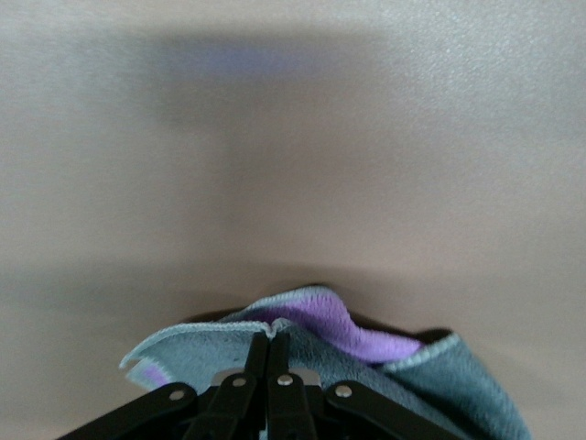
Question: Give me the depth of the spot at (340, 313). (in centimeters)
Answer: Depth: 16.1cm.

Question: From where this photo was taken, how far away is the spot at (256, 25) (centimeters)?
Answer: It's roughly 12.7cm from the lens.

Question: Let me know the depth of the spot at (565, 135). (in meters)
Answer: Looks like 0.131m.

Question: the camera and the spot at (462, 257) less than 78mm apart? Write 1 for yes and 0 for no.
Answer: 0

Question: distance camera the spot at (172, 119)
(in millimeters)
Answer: It's about 144mm away.

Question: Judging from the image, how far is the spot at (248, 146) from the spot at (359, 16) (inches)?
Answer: It comes to 2.5in.

